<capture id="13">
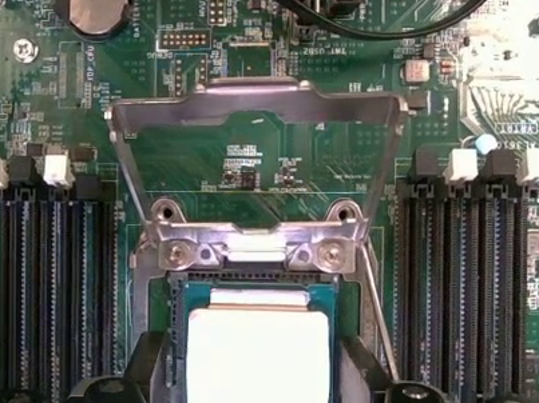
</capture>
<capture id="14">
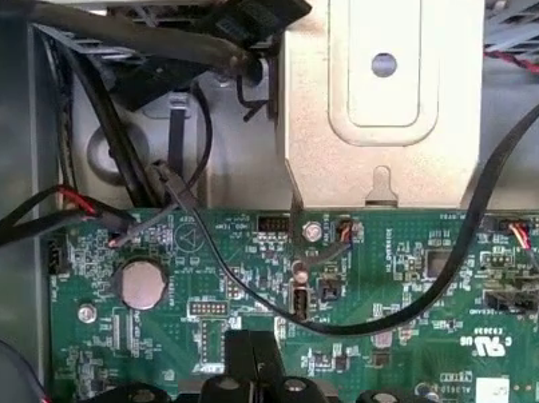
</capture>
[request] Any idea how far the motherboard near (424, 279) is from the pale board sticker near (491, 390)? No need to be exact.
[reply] About 54mm, straight-line.
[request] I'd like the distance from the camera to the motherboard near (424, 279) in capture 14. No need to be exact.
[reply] Looks like 222mm.
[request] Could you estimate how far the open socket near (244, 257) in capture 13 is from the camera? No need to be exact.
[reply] I'd say 159mm.
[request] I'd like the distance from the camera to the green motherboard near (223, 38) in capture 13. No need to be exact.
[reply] 166mm from the camera.
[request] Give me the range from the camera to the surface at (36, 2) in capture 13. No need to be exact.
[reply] The camera is 163mm from the surface at (36, 2) in capture 13.
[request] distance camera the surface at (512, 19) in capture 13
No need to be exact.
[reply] The depth is 169mm.
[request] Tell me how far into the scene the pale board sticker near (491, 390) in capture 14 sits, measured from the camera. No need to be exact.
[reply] Maybe 226mm.
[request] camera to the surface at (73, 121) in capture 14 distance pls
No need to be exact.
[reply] Roughly 226mm from the viewpoint.
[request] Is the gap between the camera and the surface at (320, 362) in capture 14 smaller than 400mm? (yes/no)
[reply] Yes
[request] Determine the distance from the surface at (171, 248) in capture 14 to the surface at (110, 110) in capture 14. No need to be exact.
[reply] Straight line: 64mm.
